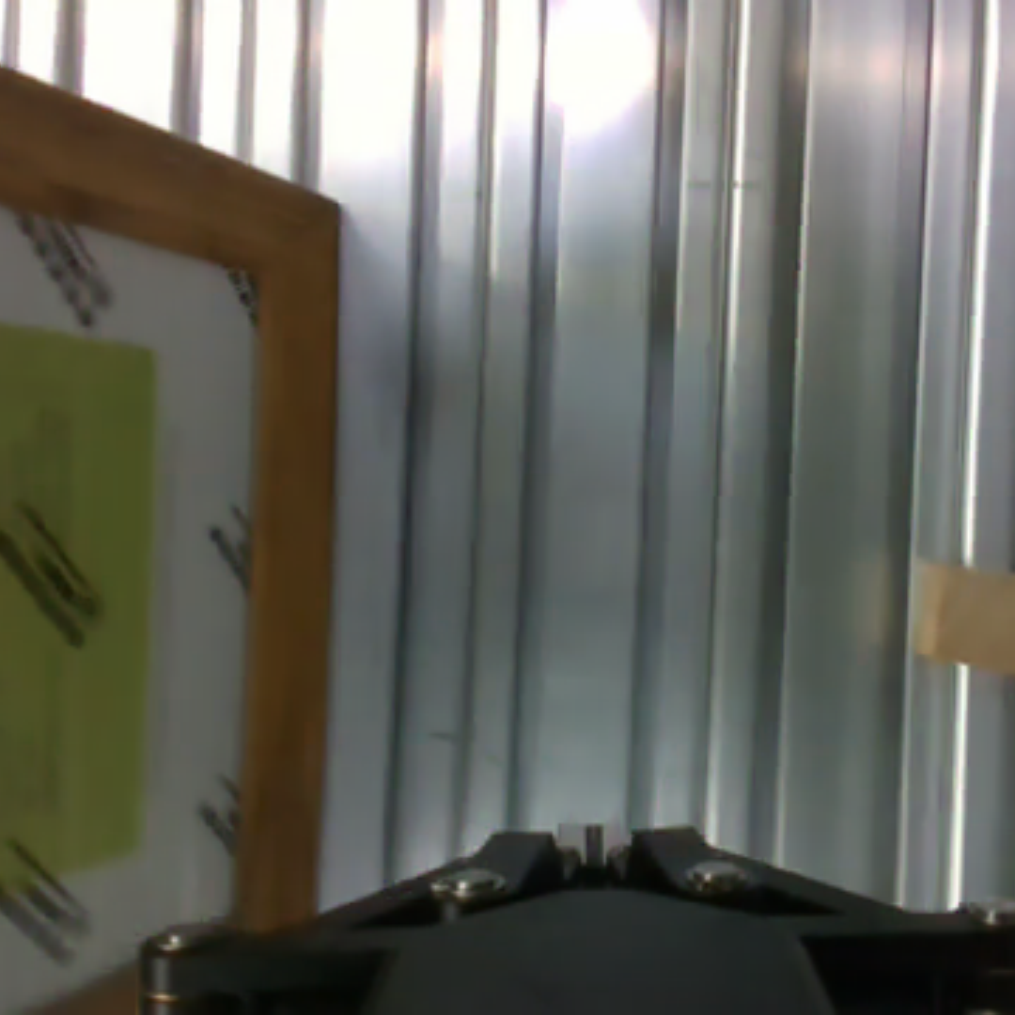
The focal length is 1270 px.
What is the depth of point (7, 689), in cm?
30.9
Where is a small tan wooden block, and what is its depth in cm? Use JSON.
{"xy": [976, 604], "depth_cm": 38.9}
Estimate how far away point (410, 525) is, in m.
0.423
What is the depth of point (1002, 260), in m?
0.414
